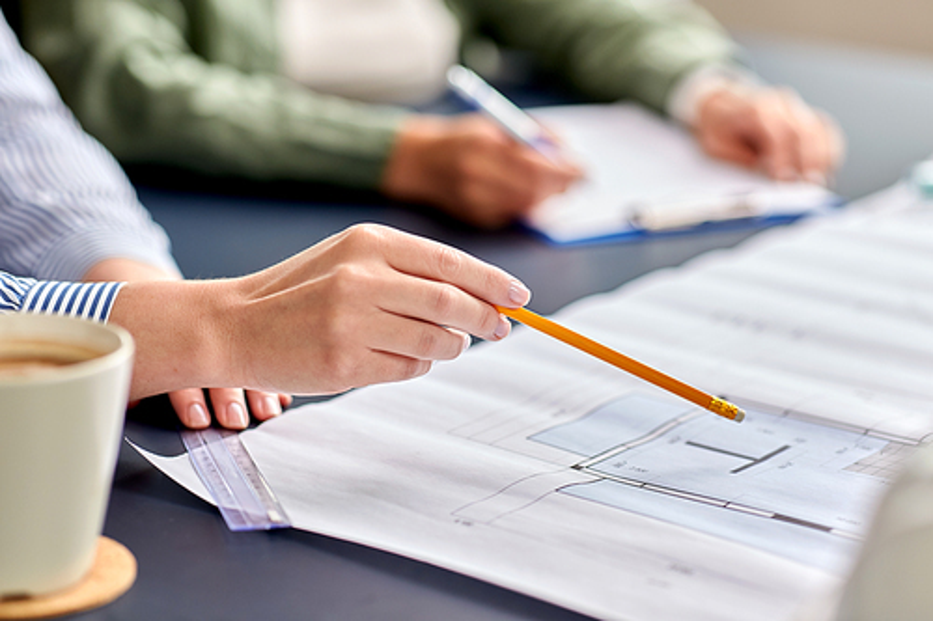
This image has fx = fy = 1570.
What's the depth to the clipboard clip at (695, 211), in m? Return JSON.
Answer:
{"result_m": 1.14}
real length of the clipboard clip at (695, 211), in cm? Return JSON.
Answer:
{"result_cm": 10}
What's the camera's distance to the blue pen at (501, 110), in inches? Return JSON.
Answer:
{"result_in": 47}
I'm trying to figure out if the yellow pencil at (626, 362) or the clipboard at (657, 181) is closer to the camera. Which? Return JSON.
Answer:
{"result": "yellow pencil"}
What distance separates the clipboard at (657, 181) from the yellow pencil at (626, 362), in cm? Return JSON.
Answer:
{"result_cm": 48}
